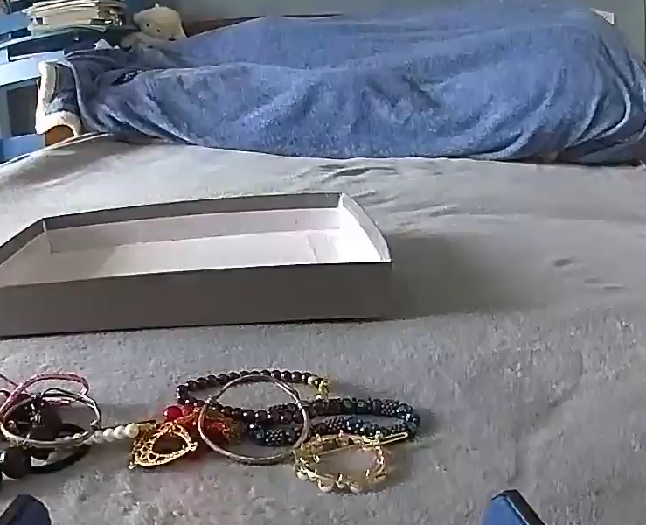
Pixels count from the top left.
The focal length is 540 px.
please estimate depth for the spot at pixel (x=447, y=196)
From the viewpoint of this photo, the spot at pixel (x=447, y=196) is 67.9 centimeters away.
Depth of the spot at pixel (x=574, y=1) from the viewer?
Relative to the camera, the spot at pixel (x=574, y=1) sits at a depth of 171.3 centimeters.
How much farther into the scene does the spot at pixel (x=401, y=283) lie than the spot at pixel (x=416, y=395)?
Relative to the spot at pixel (x=416, y=395), the spot at pixel (x=401, y=283) is further back by 14.1 centimeters.
